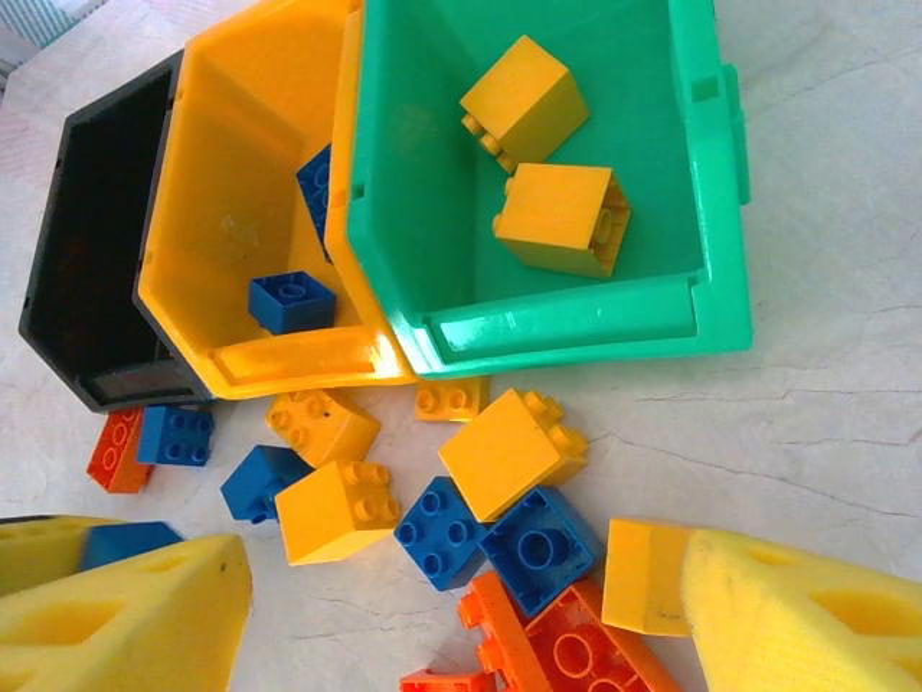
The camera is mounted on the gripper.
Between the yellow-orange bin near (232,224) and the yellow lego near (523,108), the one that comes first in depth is the yellow lego.
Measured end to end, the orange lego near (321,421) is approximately 49 millimeters.
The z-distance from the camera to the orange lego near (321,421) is 265 millimeters.
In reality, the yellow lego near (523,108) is 44 millimeters wide.
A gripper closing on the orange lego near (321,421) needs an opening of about 35 millimeters.
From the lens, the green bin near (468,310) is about 203 millimeters away.
